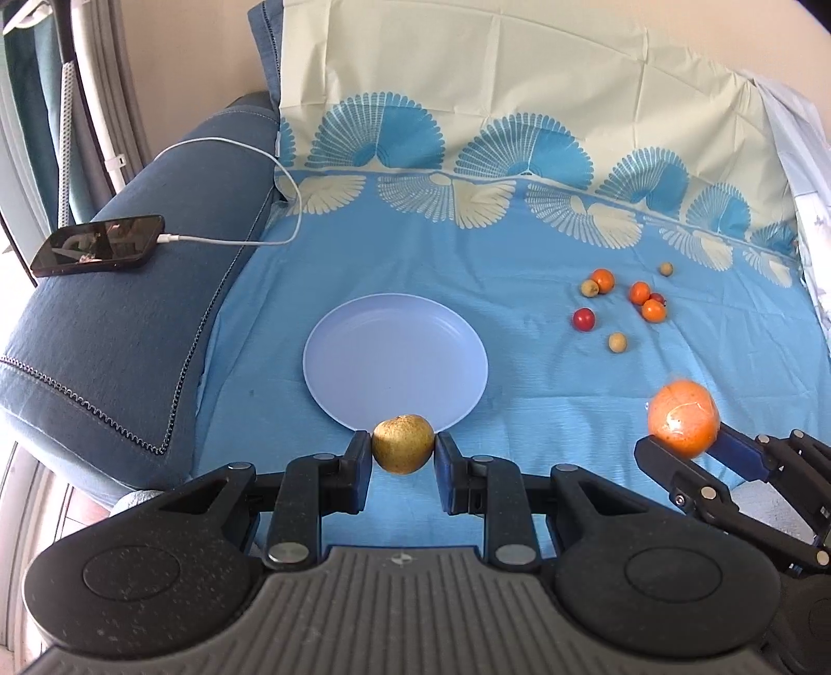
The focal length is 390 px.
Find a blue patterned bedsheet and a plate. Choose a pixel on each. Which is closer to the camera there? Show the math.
Blue patterned bedsheet: at (500, 238), depth ≈ 61.1 cm
Plate: at (382, 357), depth ≈ 43.5 cm
Depths: 43.5 < 61.1
Closer to the camera: plate
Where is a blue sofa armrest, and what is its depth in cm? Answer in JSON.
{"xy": [102, 362], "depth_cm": 25.1}
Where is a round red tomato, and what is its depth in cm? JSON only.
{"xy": [584, 317], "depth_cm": 47.8}
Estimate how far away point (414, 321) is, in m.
0.470
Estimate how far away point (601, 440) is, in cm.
38.0
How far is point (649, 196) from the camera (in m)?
0.672
